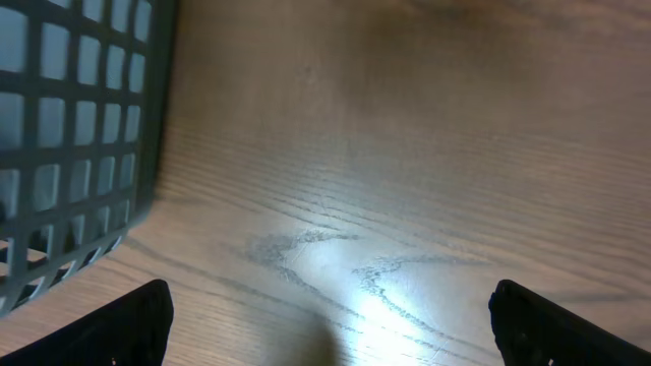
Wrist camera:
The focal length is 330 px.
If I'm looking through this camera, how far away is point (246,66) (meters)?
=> 0.273 m.
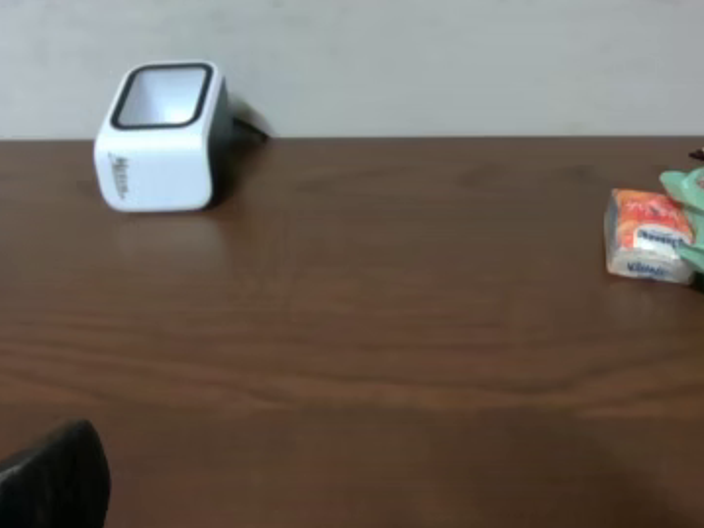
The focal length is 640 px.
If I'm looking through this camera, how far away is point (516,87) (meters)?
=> 0.562 m.
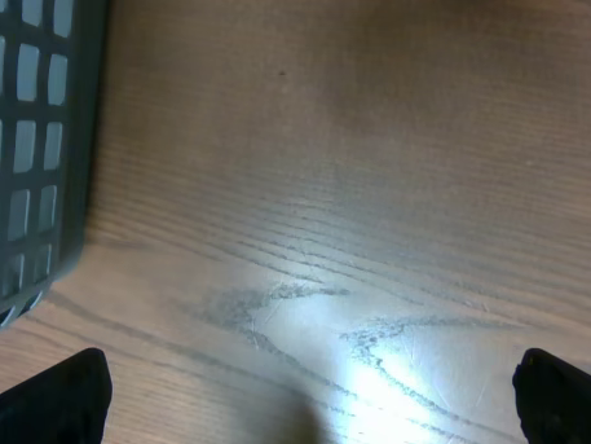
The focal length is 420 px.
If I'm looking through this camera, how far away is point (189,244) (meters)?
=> 0.292 m.
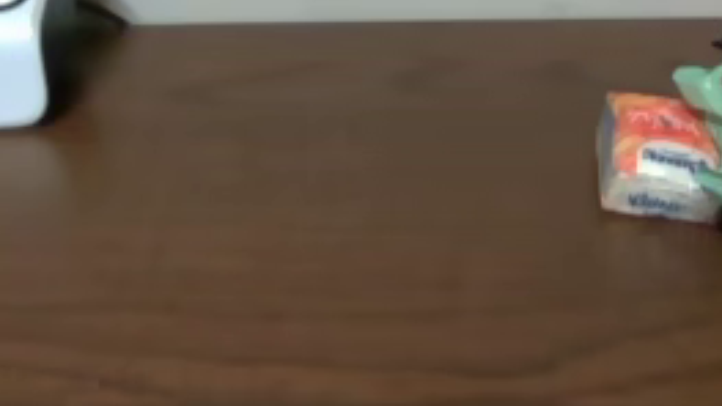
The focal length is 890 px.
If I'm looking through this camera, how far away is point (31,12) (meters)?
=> 0.471 m.
